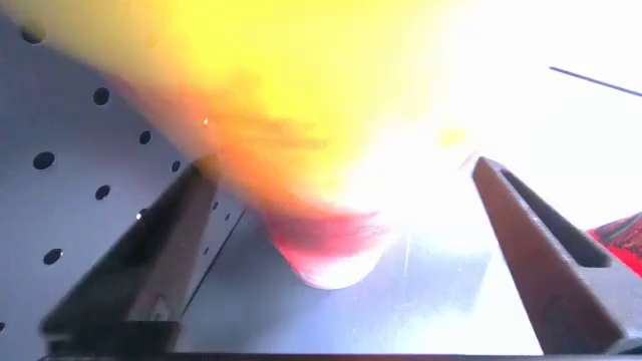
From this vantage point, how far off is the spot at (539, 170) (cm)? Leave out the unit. 22.6
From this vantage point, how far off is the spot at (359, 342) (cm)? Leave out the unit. 18.1
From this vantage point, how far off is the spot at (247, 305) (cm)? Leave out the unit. 19.0
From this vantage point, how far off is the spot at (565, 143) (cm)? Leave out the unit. 23.5
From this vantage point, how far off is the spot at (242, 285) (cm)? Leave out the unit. 19.5
